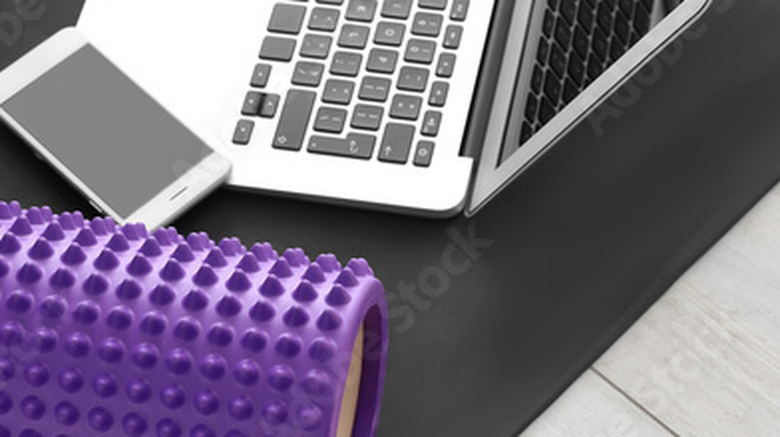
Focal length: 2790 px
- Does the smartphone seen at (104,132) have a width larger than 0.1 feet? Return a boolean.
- true
